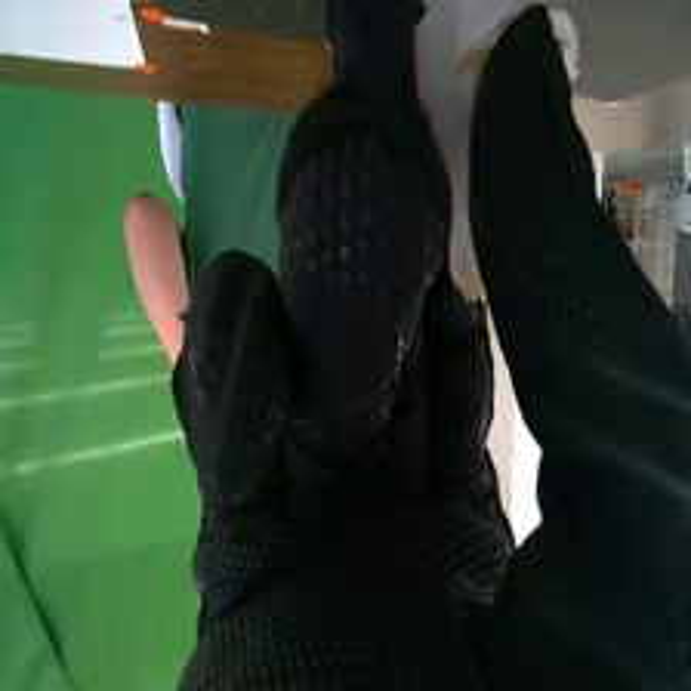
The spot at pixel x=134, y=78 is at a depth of 25.3cm.
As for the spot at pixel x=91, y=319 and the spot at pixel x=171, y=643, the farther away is the spot at pixel x=171, y=643.
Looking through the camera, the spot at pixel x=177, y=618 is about 111.2cm away.
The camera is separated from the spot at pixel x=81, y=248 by 93.3cm.
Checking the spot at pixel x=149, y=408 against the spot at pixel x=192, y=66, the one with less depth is the spot at pixel x=192, y=66.
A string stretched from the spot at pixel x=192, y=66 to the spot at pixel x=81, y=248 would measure 92.1cm.
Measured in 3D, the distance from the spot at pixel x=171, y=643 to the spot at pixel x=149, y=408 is 44.4cm.
